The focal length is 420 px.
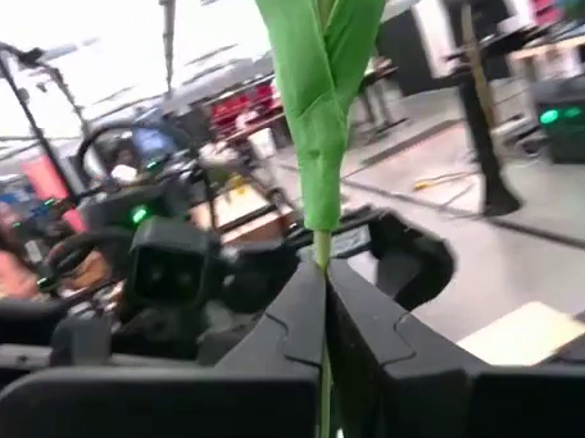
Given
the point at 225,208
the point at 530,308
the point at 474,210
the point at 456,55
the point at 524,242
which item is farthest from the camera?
the point at 456,55

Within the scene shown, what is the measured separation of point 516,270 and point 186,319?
2.313 meters

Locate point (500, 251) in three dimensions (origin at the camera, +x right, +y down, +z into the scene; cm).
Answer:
(118.2, 18.5, 242.2)

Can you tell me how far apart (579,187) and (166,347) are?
312.9cm

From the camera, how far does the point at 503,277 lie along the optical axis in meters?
2.211

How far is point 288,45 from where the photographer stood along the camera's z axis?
8.8cm

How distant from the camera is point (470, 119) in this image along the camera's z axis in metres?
2.675

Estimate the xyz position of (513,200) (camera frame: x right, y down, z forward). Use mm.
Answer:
(1440, -123, 2774)

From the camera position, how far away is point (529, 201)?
2821mm

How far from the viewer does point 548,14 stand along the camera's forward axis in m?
3.243

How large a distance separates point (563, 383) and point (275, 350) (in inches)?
1.47

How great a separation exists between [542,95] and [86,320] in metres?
3.575

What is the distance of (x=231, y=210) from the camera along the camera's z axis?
202.7 centimetres

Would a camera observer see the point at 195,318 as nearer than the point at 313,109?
No

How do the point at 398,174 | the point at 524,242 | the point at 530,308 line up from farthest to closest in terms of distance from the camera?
1. the point at 398,174
2. the point at 524,242
3. the point at 530,308

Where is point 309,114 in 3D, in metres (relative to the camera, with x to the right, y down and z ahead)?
(0.004, -0.023, 0.093)

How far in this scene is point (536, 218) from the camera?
2583mm

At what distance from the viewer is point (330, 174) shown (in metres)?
0.097

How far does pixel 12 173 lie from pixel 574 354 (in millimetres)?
5824

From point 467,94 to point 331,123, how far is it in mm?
2843

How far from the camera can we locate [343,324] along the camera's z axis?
81mm

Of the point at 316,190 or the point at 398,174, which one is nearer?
the point at 316,190

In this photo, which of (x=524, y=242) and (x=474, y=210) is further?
(x=474, y=210)
